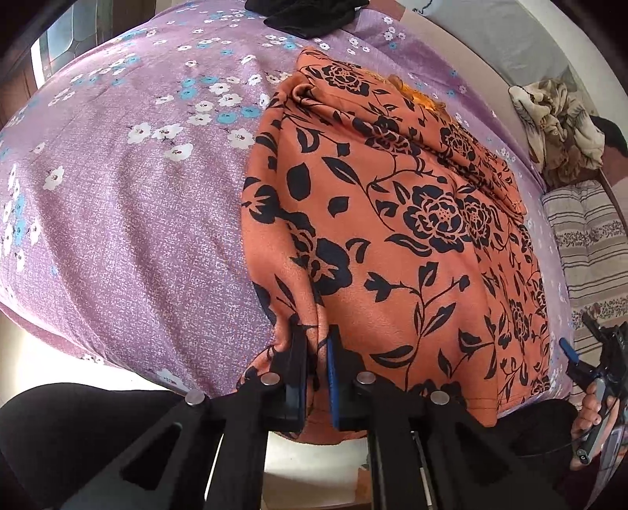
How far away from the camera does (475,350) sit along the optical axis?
12.7cm

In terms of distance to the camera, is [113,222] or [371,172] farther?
[371,172]

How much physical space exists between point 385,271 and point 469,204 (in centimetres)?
17.4

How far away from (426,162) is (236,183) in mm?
174

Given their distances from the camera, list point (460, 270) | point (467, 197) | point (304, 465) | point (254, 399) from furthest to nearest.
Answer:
point (304, 465), point (467, 197), point (460, 270), point (254, 399)

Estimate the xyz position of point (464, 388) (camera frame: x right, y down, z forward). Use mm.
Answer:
(100, 79, 122)

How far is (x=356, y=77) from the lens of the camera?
226 millimetres

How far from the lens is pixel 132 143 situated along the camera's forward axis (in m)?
0.126

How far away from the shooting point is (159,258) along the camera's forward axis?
0.379 ft

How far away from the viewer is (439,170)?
20.0 cm

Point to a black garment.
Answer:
(309,15)

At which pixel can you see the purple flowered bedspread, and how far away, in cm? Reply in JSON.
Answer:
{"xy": [130, 219], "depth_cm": 11.2}

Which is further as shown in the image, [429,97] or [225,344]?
[429,97]

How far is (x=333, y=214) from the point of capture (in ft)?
0.508

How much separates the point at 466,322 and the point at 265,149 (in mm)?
182

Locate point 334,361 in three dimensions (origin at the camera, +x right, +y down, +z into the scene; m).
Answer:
(0.008, 0.035, 0.087)

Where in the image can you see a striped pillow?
[589, 246]

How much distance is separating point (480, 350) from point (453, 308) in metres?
0.042

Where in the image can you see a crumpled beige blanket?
[557,121]

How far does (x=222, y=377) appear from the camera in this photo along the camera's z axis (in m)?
0.111

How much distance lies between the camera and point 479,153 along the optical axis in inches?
10.58
